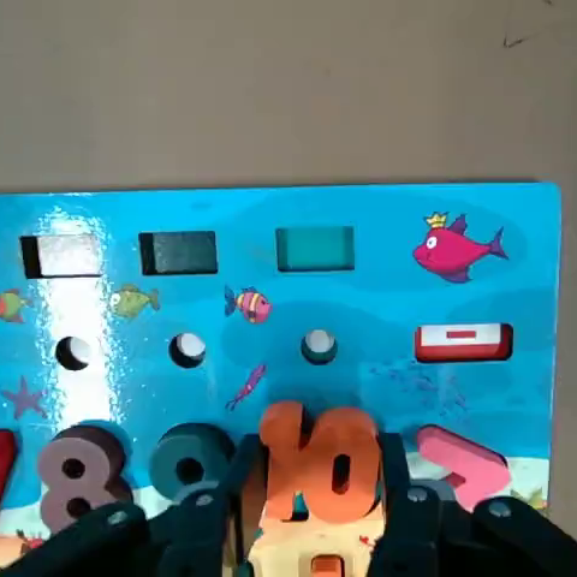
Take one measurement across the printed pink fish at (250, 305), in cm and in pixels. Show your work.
Physical size ≈ 1.5 cm
Edges: (227, 304), (271, 306)
Size in pixels = √((271 − 227)² + (306 − 304)²) = 44 px
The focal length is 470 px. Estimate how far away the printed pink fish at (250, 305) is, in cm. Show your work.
Depth = focal length × physical size ÷ size in pixels = 470 × 1.5 ÷ 44 = 16.0 cm
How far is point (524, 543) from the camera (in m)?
0.09
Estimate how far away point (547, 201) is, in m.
0.15
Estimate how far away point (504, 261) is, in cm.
15.6
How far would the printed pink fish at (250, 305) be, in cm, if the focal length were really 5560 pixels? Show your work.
Depth = focal length × physical size ÷ size in pixels = 5560 × 1.5 ÷ 44 = 189.5 cm
